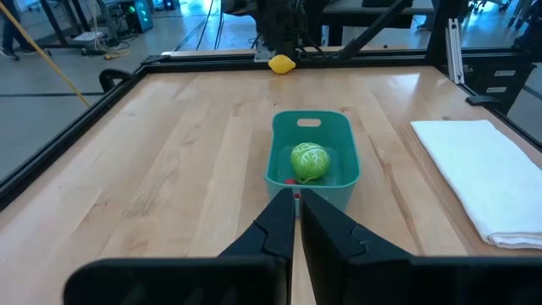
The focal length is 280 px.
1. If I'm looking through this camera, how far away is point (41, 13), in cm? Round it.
~382cm
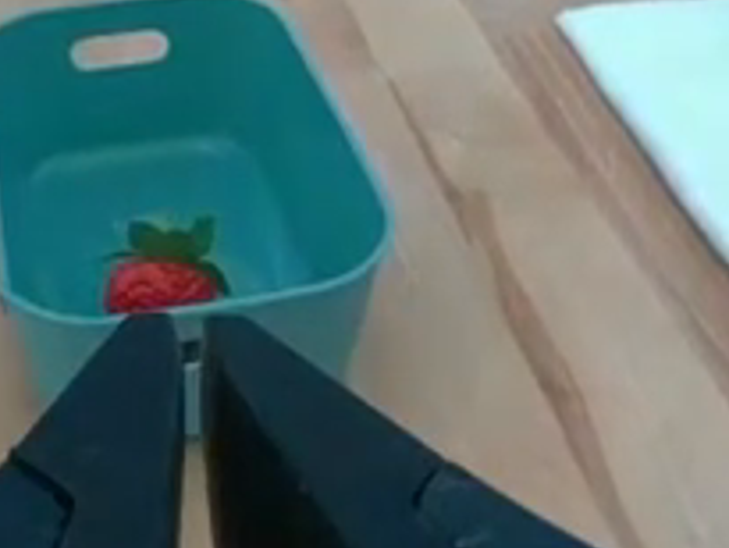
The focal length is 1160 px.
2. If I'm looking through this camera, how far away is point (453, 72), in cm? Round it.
~45cm
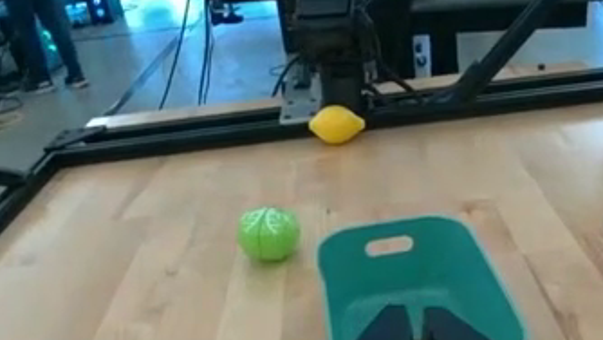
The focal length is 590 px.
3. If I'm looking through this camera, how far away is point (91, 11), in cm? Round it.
~538cm
